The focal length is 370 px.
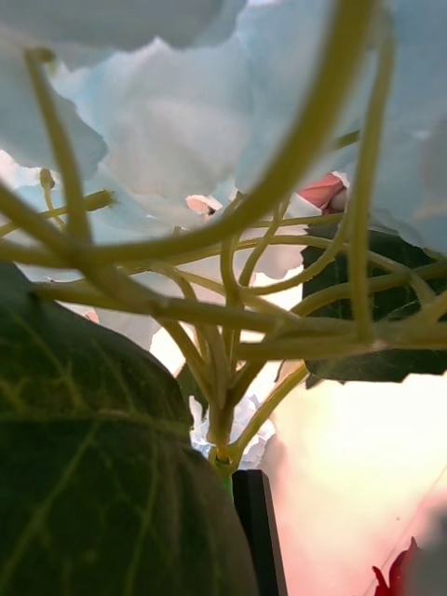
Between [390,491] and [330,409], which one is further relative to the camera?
[330,409]

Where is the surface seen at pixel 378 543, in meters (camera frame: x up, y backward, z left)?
(-0.221, -0.328, -0.145)

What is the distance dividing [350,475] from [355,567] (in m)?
0.082

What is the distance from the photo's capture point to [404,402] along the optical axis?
0.397m

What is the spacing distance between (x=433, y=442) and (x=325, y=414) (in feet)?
0.417

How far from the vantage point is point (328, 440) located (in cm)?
43.0

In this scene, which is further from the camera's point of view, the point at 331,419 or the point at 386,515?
the point at 331,419

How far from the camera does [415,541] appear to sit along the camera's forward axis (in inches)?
12.25

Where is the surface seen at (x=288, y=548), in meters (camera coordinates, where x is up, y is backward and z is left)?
(-0.260, -0.376, -0.072)

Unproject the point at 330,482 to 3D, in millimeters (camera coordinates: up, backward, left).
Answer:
(-199, -394, -121)

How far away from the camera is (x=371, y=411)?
1.369 ft

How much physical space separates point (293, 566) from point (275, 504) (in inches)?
2.61

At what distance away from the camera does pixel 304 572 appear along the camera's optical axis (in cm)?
35.2

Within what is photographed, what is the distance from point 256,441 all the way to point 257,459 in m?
0.026

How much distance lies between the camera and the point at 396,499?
0.341 metres

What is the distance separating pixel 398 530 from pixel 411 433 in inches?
3.61

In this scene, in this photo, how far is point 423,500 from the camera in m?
0.327

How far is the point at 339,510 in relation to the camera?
1.209 ft

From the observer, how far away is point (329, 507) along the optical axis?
377 mm

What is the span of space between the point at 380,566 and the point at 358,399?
170 millimetres
